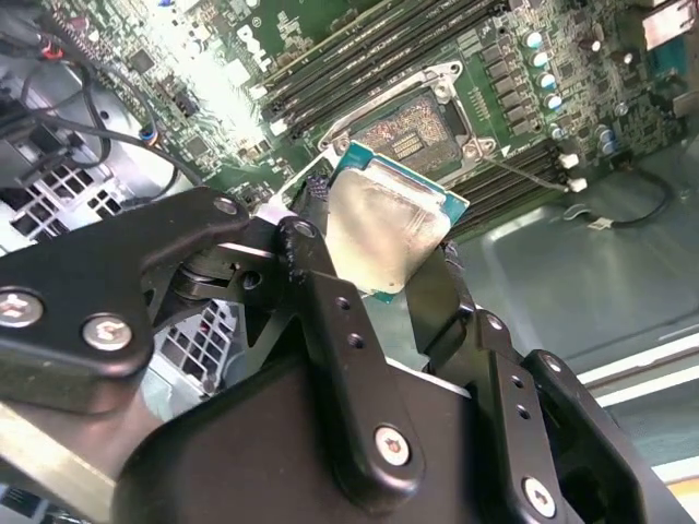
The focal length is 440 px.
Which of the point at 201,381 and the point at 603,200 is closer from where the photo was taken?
the point at 603,200

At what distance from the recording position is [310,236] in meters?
0.112

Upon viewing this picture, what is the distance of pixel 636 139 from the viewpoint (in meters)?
0.285

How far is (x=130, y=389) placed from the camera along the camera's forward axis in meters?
0.061

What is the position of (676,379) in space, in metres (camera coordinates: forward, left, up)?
(0.196, -0.151, -0.055)

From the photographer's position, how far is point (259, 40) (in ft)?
0.836

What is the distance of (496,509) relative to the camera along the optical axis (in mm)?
65

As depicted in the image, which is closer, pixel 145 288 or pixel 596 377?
pixel 145 288

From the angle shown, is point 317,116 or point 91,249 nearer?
point 91,249

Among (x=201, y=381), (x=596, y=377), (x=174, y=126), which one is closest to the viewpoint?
(x=596, y=377)

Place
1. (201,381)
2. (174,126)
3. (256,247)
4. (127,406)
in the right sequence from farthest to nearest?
(201,381), (174,126), (256,247), (127,406)

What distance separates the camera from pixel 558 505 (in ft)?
0.218

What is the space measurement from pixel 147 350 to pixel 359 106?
0.241 metres

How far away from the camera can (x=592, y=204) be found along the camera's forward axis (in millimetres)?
290

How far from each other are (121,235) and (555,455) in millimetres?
103

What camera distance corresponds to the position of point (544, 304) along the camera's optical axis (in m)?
0.254

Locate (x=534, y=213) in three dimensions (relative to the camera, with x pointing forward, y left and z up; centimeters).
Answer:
(31.6, -13.7, 3.4)

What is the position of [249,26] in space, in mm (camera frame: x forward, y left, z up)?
(250, 57, 136)

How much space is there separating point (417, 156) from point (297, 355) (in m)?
0.235

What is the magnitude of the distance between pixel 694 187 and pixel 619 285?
74 mm

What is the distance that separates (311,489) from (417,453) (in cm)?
1.6

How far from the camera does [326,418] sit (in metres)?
0.067

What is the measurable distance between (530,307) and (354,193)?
0.167 meters
